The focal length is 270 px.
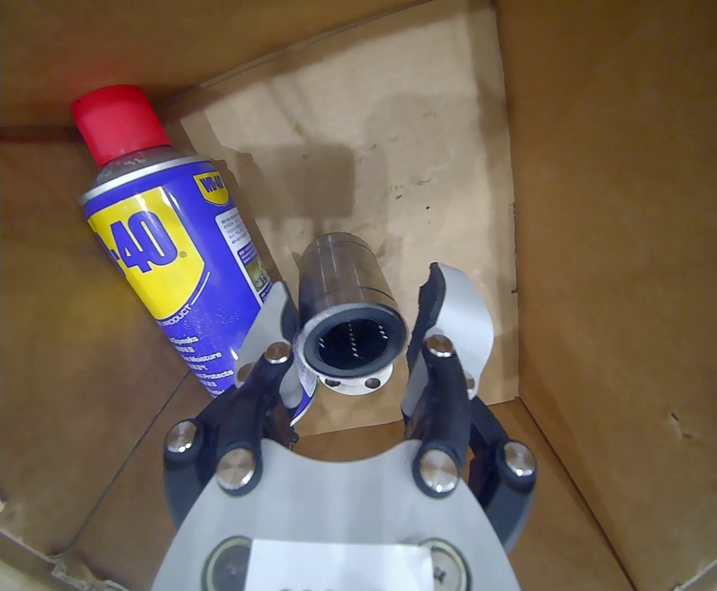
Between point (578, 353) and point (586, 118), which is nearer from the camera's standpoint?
point (586, 118)

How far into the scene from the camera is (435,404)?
70mm

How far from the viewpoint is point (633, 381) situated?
10.2 centimetres

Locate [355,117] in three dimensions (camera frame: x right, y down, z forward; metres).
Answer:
(0.004, -0.094, 0.143)

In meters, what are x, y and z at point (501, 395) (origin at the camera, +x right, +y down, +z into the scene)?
(0.139, 0.097, 0.236)

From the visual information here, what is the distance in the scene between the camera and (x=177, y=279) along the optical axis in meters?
0.12

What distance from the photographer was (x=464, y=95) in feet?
0.45

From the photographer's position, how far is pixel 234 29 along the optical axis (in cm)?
9.7

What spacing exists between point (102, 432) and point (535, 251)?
0.24 metres

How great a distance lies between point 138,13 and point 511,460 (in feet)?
0.53

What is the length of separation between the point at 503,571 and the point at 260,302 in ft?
0.44

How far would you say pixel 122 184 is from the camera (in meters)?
0.10

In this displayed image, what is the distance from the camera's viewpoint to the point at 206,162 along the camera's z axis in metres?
0.13

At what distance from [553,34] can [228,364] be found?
206mm

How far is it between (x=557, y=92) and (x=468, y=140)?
0.05 meters

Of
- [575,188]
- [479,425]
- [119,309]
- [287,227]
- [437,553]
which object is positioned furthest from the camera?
[287,227]

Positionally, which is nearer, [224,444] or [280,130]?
[224,444]

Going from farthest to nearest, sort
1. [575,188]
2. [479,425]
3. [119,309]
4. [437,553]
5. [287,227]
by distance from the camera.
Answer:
[287,227], [119,309], [575,188], [479,425], [437,553]

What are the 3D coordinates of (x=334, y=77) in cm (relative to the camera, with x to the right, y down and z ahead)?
(-0.7, -11.1, 13.5)

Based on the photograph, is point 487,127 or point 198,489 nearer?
point 198,489

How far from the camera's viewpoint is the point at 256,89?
13.8 centimetres

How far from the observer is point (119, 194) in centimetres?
10.3

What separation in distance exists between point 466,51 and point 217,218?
152 mm
